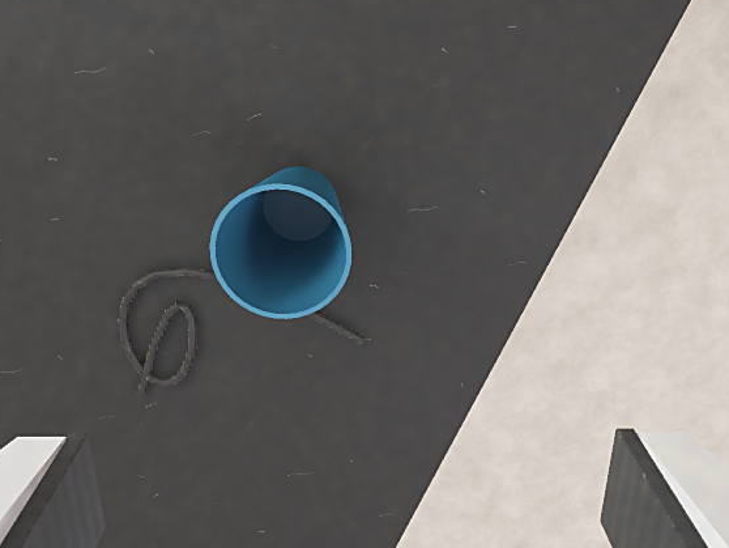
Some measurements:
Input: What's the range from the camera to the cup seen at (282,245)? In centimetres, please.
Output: 48.5 centimetres
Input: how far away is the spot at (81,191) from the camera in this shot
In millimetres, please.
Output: 490 millimetres
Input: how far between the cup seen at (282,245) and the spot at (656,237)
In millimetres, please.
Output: 1027 millimetres
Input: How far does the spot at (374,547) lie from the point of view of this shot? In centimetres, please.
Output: 59.4 centimetres
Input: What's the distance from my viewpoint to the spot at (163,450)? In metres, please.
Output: 0.562 metres
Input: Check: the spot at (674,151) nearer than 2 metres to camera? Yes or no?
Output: yes
